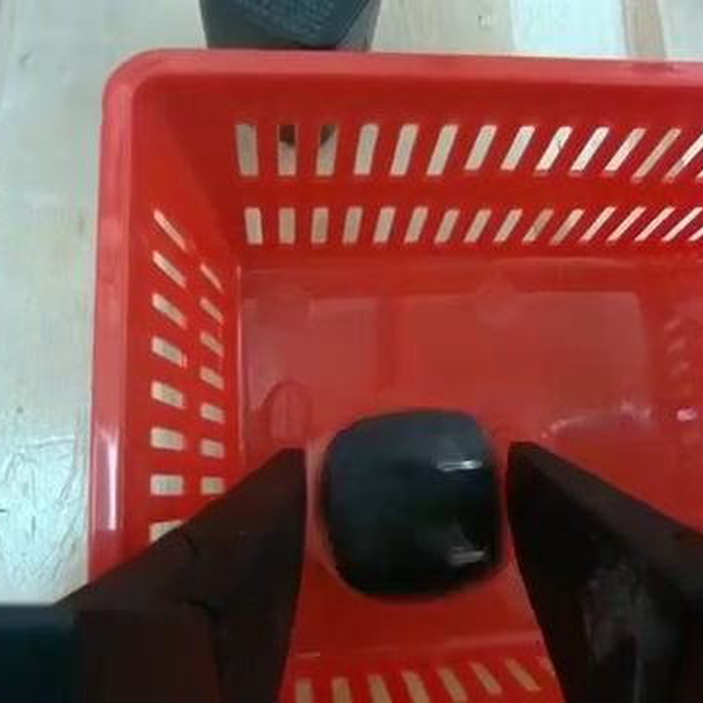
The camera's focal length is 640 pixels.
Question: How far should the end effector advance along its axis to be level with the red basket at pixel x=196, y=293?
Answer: 0.6 inches

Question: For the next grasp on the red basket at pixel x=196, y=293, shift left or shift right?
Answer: left

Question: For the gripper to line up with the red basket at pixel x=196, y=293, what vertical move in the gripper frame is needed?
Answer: 1.1 inches up

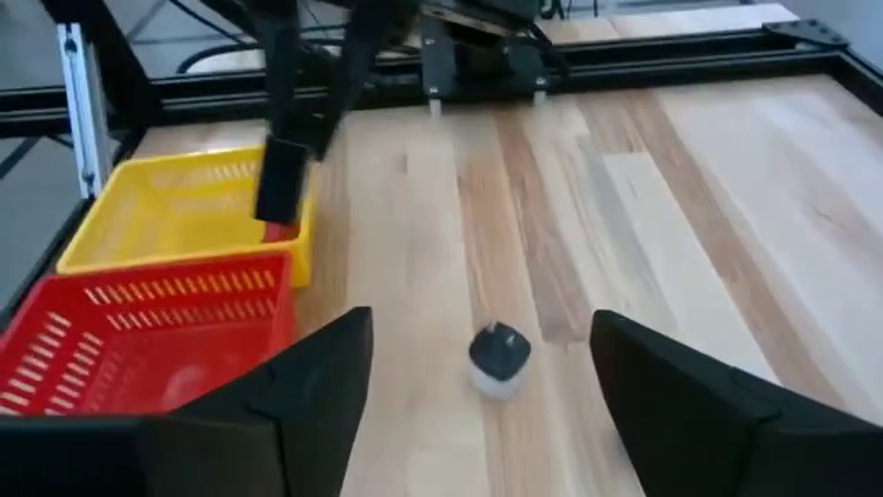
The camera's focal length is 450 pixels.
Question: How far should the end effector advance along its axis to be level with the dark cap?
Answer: 4.4 inches

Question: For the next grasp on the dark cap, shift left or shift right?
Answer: right

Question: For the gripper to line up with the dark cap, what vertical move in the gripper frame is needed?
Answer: 3.2 inches down

